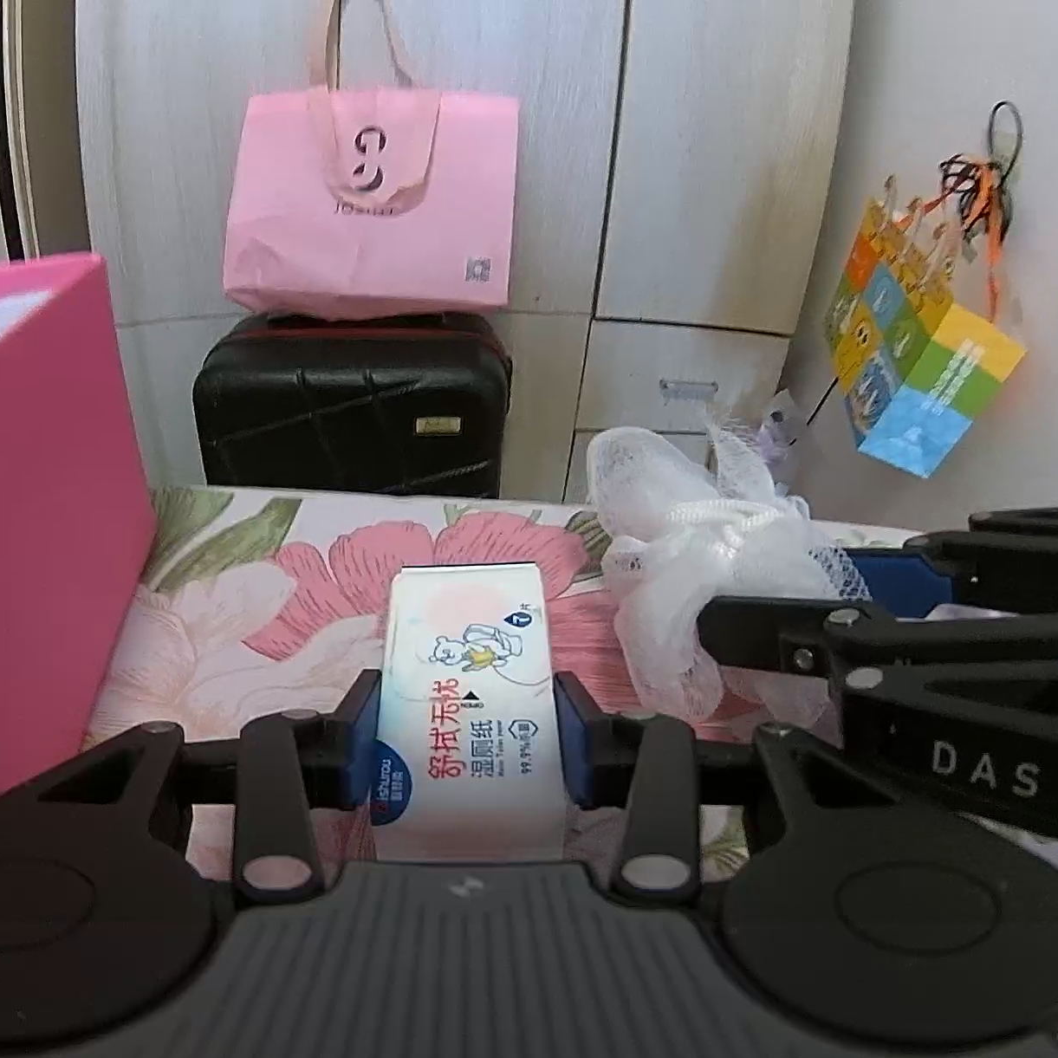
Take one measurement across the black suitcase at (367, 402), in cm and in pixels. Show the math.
Physical size ≈ 34.3 cm
Endpoints: (193, 397), (506, 406)
Apparent size = √((506 − 193)² + (406 − 397)²) = 313 px
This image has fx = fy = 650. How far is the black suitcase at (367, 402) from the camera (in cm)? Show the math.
Depth = focal length × physical size ÷ apparent size = 650 × 34.3 ÷ 313 = 71.2 cm
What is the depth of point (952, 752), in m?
0.07
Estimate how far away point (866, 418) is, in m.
0.56
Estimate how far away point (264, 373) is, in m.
0.65
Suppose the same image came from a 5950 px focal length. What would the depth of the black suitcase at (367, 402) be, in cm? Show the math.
Depth = focal length × physical size ÷ apparent size = 5950 × 34.3 ÷ 313 = 652.0 cm
